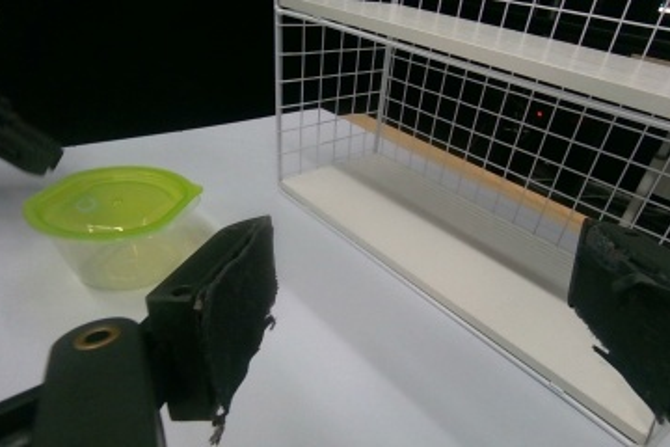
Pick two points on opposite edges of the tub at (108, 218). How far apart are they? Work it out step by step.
True size: about 10.2 cm
Opposite edges: (106, 167), (132, 288)
Size in the image = sqrt((132 - 106)^2 + (288 - 167)^2) = 124 px
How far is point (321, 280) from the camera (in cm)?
34.7
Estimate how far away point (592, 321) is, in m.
0.087
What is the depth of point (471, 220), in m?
0.434
